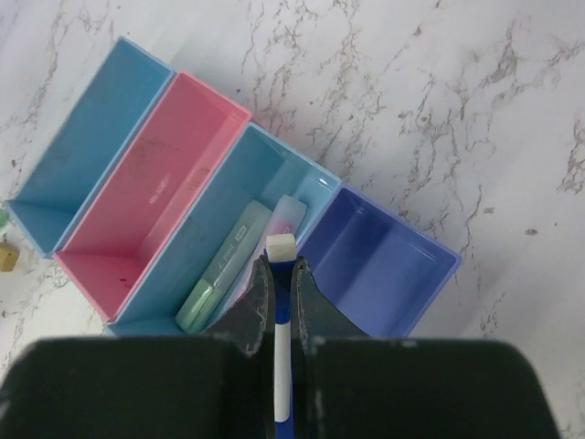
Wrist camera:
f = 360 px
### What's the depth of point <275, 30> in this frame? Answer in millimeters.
318 mm

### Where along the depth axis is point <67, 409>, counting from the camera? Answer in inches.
1.2 in

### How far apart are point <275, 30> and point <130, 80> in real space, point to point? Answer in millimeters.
134 mm

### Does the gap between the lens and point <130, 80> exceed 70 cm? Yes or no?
No

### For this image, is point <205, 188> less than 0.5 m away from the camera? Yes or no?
Yes

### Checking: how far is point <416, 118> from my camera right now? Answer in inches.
10.5 in

